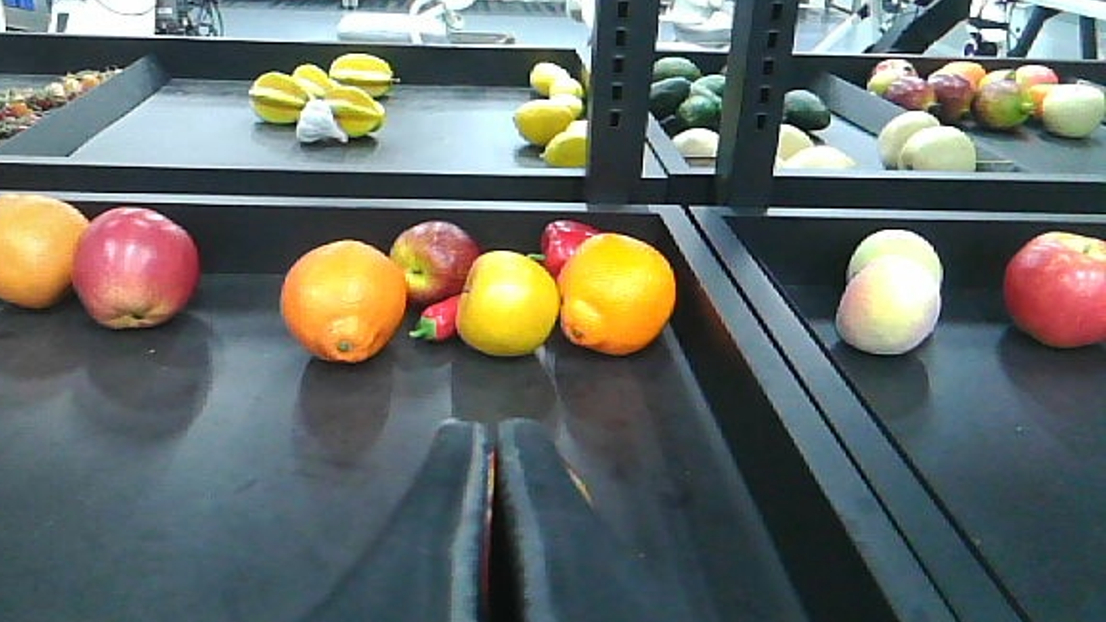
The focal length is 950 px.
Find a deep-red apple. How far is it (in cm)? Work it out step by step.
Pixel: (1057, 274)
Edge pixels: (1054, 232), (1054, 345)
Apparent size = 345 − 232 = 113 px
Real size ≈ 9.5 cm
Depth = focal length × real size / apparent size = 950 × 9.5 / 113 = 79.9 cm
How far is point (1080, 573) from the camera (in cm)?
52.6
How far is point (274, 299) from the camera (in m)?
0.836
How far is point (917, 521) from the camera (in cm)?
46.2
